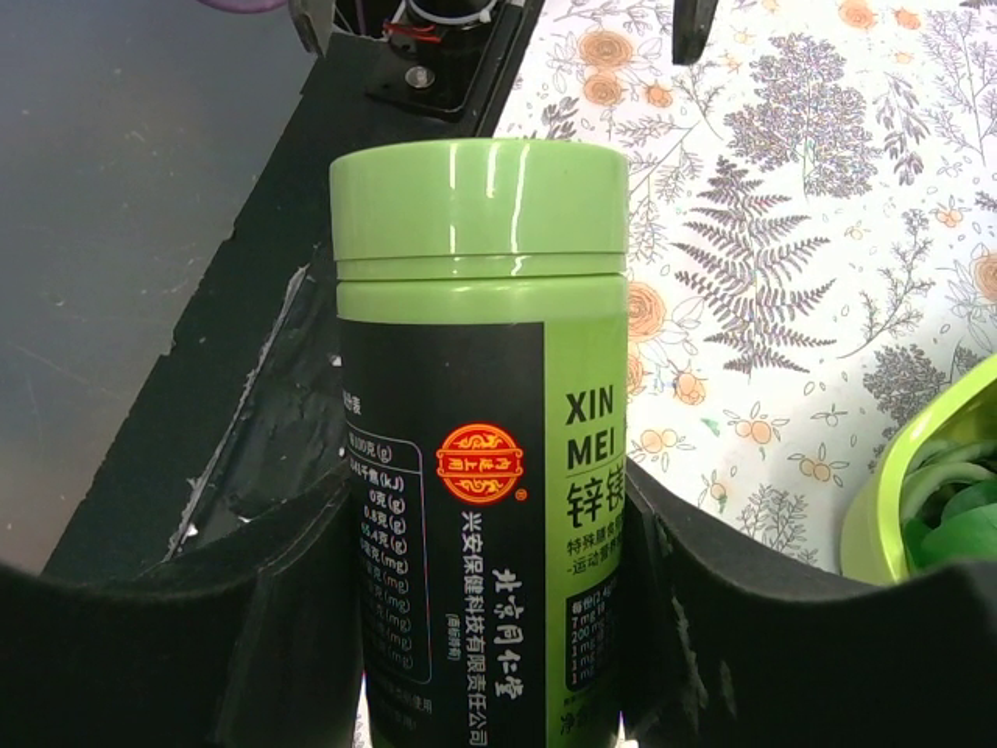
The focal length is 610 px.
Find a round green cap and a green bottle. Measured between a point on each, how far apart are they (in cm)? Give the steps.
Round green cap: at (433, 198), depth ≈ 8.1 cm
Green bottle: at (483, 248), depth ≈ 8.2 cm
Gap across the image ≈ 0.9 cm
Depth gap = 8.2 − 8.1 = 0.1 cm
Distance = √(gap across the image² + depth gap²) = √(0.9² + 0.1²) = 0.9 cm
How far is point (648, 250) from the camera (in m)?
0.373
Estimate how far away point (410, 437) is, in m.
0.089
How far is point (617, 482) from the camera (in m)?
0.101
